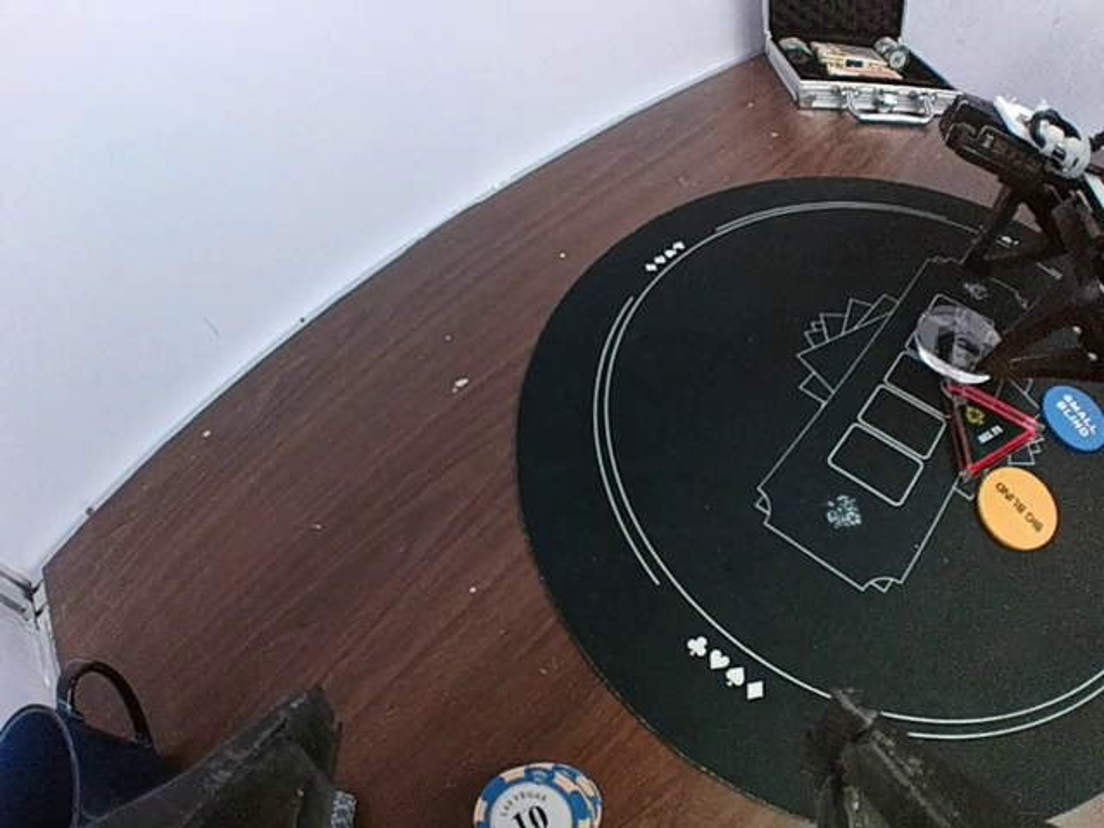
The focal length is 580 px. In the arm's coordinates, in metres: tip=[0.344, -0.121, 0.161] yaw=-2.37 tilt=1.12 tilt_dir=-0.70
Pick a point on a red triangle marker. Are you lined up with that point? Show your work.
Red triangle marker: pixel (991, 430)
Where the gripper would land, going straight down: (646, 787)
Offset right in the picture ≈ 0.210 m
Offset up in the picture ≈ 0.154 m
Picture right, in the arm's axes = (cos(yaw), sin(yaw)) = (cos(-2.37), sin(-2.37)) = (-0.717, -0.697)
Picture up, in the arm's axes = (-sin(yaw), cos(yaw)) = (0.697, -0.717)
Move = offset right × picture right + offset up × picture up = 0.210 × (-0.717, -0.697) + 0.154 × (0.697, -0.717) = (-0.043, -0.257) m
Goal = tip + move = (0.344, -0.121) + (-0.043, -0.257) = (0.301, -0.378) m
Length of the move = √((-0.043)² + (-0.257)²) = 0.261 m
Lined up (within 0.02 m)? 0.261 ≥ 0.02, so no
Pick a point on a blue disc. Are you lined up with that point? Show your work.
Blue disc: pixel (1072, 414)
Where the gripper would land, going straight down: (646, 787)
Offset right in the picture ≈ 0.278 m
Offset up in the picture ≈ 0.157 m
Picture right, in the arm's axes = (cos(yaw), sin(yaw)) = (cos(-2.37), sin(-2.37)) = (-0.717, -0.697)
Picture up, in the arm's axes = (-sin(yaw), cos(yaw)) = (0.697, -0.717)
Move = offset right × picture right + offset up × picture up = 0.278 × (-0.717, -0.697) + 0.157 × (0.697, -0.717) = (-0.090, -0.306) m
Goal = tip + move = (0.344, -0.121) + (-0.090, -0.306) = (0.254, -0.427) m
Length of the move = √((-0.090)² + (-0.306)²) = 0.319 m
Lined up (within 0.02 m)? 0.319 ≥ 0.02, so no
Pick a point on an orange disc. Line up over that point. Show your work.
Orange disc: pixel (1018, 508)
Where the gripper would land, going straight down: (646, 787)
Offset right in the picture ≈ 0.205 m
Offset up in the picture ≈ 0.103 m
Picture right, in the arm's axes = (cos(yaw), sin(yaw)) = (cos(-2.37), sin(-2.37)) = (-0.717, -0.697)
Picture up, in the arm's axes = (-sin(yaw), cos(yaw)) = (0.697, -0.717)
Move = offset right × picture right + offset up × picture up = 0.205 × (-0.717, -0.697) + 0.103 × (0.697, -0.717) = (-0.075, -0.217) m
Goal = tip + move = (0.344, -0.121) + (-0.075, -0.217) = (0.269, -0.338) m
Length of the move = √((-0.075)² + (-0.217)²) = 0.230 m
Lined up before the move (within 0.02 m)? 0.230 ≥ 0.02, so no
